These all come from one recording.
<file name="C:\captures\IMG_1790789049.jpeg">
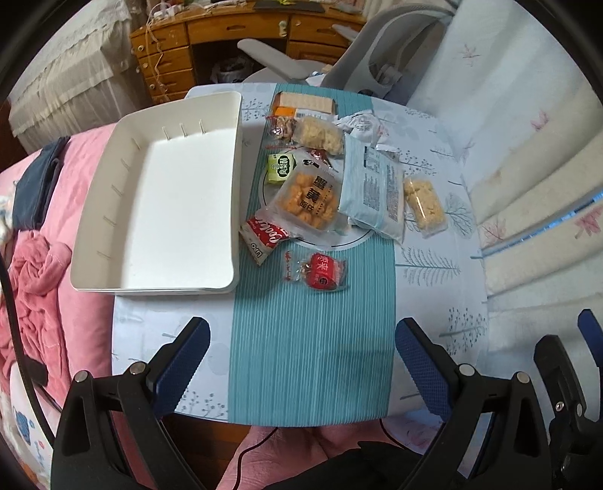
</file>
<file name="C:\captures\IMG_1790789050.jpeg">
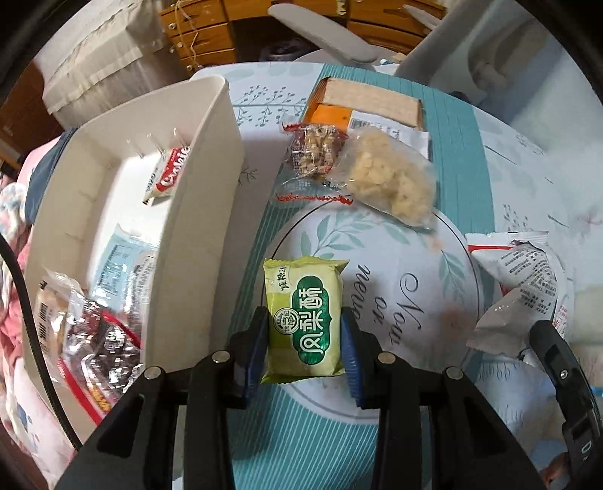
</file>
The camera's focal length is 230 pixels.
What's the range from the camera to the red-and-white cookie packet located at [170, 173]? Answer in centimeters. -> 19.2 centimeters
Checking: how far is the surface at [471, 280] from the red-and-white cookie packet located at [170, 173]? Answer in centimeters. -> 29.9 centimeters
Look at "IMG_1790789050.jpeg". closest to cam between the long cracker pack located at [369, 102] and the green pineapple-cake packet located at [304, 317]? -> The green pineapple-cake packet
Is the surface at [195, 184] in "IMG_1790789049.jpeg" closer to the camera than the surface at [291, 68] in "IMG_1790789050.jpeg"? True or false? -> False
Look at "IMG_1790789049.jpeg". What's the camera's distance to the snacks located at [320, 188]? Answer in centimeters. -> 30.3 centimeters
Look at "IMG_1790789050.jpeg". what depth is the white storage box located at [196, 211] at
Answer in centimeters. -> 13.2 centimeters
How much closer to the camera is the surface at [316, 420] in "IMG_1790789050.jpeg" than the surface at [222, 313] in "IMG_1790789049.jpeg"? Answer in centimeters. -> 14.1 centimeters
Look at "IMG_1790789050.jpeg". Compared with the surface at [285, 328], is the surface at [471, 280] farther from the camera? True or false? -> True
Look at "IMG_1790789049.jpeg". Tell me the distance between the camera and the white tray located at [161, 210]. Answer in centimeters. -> 31.8 centimeters
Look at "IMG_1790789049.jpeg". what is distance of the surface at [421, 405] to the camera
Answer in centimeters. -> 27.5 centimeters
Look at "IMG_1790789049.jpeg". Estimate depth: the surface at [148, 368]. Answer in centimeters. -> 6.5 centimeters
